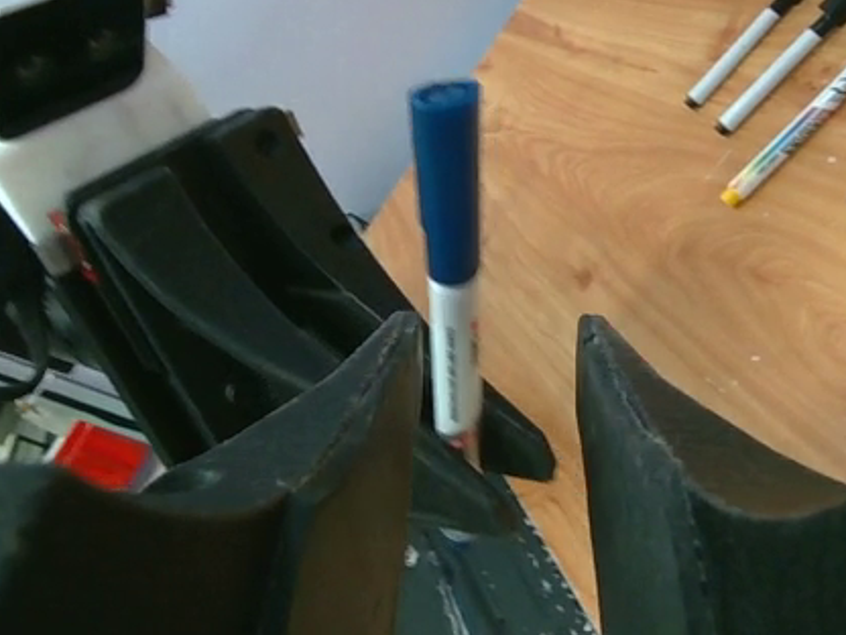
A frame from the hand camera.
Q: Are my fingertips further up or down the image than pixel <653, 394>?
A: up
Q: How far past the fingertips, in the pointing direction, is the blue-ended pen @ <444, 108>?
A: 1.5 centimetres
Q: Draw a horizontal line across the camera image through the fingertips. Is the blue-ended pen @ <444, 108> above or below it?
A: above
